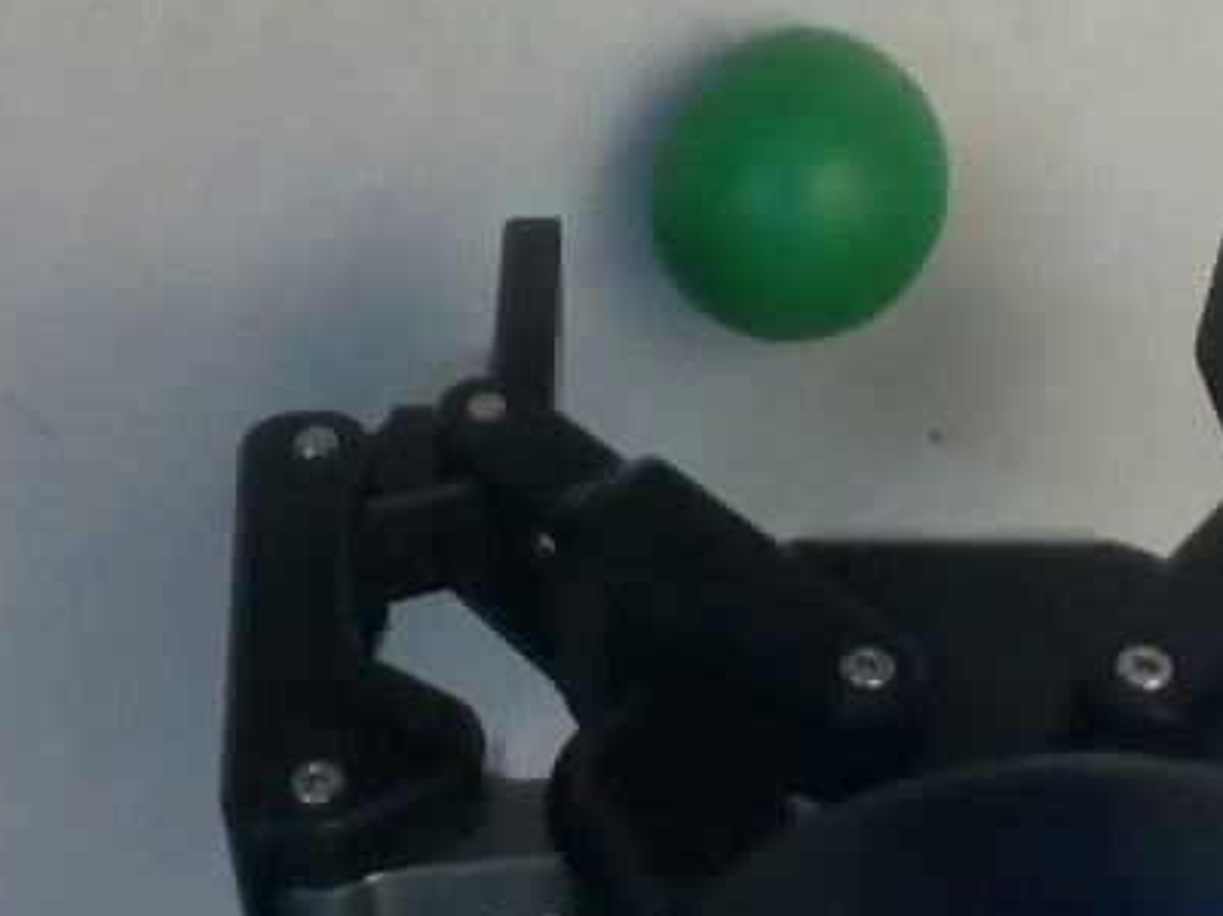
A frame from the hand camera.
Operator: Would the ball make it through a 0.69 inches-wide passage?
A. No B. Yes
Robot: A
